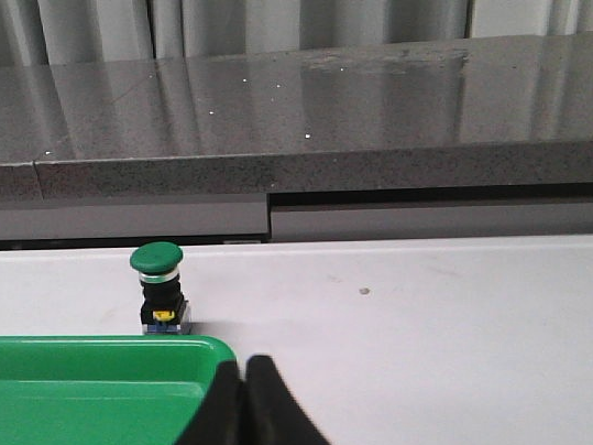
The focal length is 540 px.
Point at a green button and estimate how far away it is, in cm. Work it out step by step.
Location: (156, 258)
Opposite edges: (130, 257), (182, 257)
Apparent size = 182 - 130 = 52 px
Actual size ≈ 3.7 cm
Distance = focal length * actual size / apparent size = 540 * 3.7 / 52 = 38.4 cm
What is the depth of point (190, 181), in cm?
52.1
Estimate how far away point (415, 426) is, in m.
0.33
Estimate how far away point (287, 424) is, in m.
0.09
